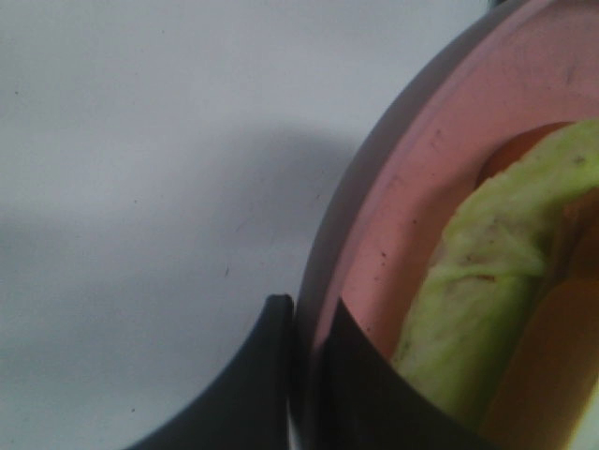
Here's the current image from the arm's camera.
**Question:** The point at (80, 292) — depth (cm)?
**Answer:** Somewhere near 24.9 cm.

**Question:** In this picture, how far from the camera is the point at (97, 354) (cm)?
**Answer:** Somewhere near 26.1 cm.

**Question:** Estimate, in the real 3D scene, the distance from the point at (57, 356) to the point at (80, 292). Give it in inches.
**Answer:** roughly 1.4 in

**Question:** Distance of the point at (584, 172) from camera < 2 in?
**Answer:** Nope

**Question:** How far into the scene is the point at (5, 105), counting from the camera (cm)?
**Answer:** Maybe 21.4 cm.

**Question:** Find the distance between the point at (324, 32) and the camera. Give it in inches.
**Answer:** 12.0 in or so.

